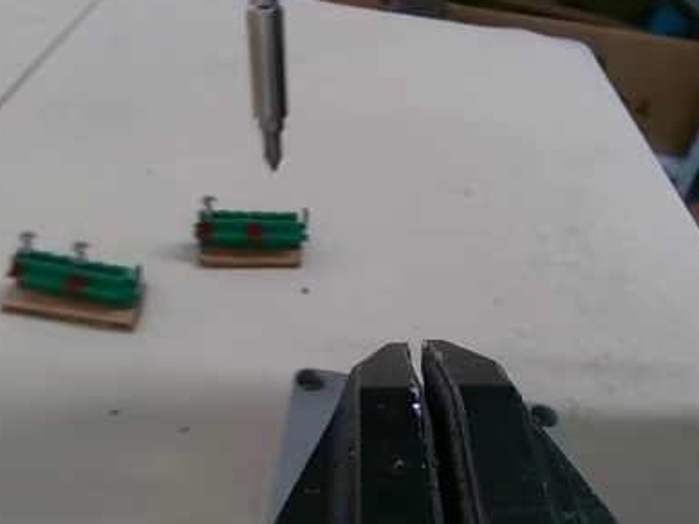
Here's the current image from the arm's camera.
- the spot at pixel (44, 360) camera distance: 9.5 inches
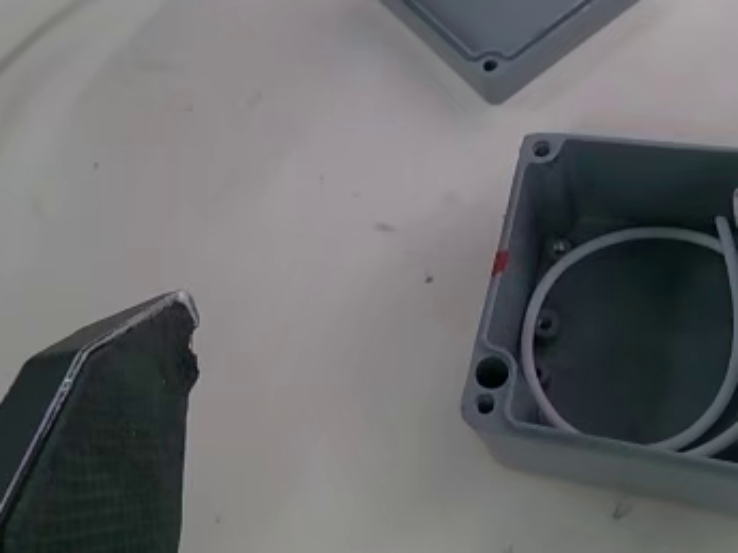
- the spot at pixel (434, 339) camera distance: 9.3 inches
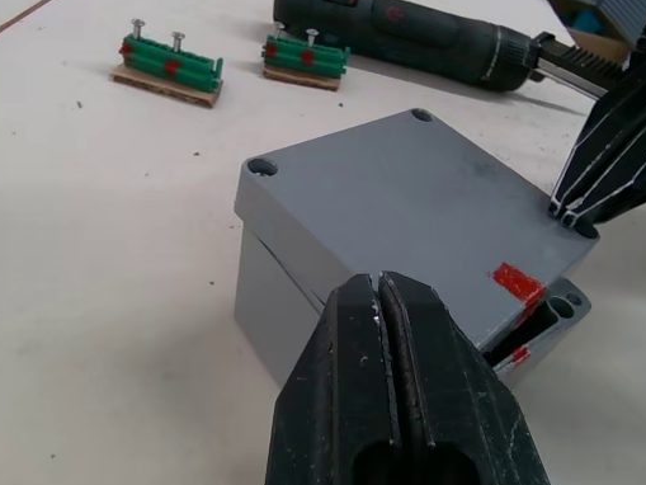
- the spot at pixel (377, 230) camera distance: 4.6 inches
